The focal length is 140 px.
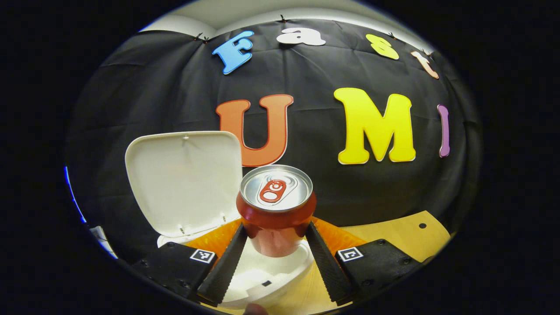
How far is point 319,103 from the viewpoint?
1.354 ft

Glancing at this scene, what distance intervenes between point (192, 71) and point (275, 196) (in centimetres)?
79.8

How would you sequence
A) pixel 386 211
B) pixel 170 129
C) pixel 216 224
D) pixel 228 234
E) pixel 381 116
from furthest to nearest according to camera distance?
pixel 170 129, pixel 386 211, pixel 381 116, pixel 216 224, pixel 228 234

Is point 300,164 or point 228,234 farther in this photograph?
point 300,164

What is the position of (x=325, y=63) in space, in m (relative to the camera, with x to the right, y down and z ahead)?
(0.173, -0.416, 0.384)

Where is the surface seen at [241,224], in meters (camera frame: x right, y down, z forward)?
(-0.037, 0.069, 0.118)

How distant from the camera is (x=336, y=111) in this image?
0.400 m

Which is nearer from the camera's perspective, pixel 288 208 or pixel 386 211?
pixel 288 208

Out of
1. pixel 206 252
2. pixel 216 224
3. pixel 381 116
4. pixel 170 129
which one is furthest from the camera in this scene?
pixel 170 129

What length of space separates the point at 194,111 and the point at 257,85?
0.298m

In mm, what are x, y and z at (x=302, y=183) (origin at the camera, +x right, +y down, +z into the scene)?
(17, 19, 102)

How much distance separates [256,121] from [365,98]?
391 mm

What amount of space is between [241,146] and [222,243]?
0.426 metres

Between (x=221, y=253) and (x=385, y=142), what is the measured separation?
1.672 ft

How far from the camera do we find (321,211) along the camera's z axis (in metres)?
0.465

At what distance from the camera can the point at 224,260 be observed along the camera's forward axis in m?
0.063

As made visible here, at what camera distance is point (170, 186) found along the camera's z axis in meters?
0.146

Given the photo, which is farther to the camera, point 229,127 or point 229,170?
point 229,127

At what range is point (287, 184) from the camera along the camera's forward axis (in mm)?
101

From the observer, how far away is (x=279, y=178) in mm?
106

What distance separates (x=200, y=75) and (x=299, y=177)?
0.726 metres

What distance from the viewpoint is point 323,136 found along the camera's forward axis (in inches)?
16.58

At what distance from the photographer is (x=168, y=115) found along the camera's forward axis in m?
0.470
